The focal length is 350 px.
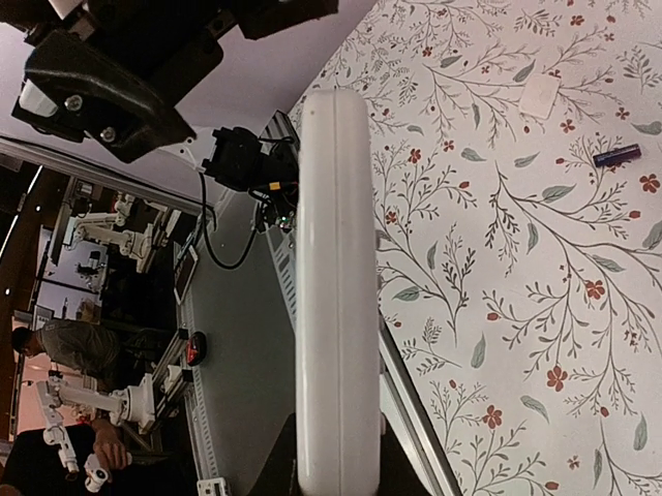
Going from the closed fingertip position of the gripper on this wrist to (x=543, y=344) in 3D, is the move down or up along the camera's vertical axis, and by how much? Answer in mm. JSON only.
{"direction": "down", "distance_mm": 24}

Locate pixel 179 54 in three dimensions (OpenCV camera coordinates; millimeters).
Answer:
(-69, -86, 133)

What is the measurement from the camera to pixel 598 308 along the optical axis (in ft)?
0.688

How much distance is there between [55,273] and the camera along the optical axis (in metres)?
3.133

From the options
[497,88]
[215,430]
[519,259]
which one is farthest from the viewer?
[215,430]

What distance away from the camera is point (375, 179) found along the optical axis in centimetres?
43.4

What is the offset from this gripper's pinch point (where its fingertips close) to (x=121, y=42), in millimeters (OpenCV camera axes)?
(-89, -137, 18)

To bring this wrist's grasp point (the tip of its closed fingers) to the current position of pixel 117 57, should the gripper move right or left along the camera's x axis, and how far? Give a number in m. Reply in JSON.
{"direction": "left", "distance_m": 0.091}

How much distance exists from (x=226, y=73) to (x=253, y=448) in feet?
2.240

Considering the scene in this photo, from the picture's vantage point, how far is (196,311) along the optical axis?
77.8 centimetres

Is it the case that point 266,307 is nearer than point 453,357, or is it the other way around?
point 453,357

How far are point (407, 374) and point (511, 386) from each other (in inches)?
4.28

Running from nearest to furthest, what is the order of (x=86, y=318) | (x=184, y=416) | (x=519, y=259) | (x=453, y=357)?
(x=519, y=259) < (x=453, y=357) < (x=184, y=416) < (x=86, y=318)

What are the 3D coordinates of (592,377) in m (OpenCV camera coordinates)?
(0.191, 0.097, 0.199)

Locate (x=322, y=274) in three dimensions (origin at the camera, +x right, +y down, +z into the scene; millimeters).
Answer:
(-2, 5, 67)

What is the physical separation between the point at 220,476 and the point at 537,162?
27.08 inches

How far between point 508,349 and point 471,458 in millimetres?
101

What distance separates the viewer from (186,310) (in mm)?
830

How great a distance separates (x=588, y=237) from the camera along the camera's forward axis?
0.229 m

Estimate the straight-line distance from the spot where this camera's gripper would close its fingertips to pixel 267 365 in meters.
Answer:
0.441

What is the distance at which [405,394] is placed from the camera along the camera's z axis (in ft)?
1.053

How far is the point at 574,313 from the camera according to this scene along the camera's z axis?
0.734 ft

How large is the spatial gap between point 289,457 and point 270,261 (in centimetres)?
50.8

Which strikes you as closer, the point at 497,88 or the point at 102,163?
the point at 497,88

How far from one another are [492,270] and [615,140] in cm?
16.1

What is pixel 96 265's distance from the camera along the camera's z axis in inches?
136.71

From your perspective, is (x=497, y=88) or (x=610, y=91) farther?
(x=497, y=88)
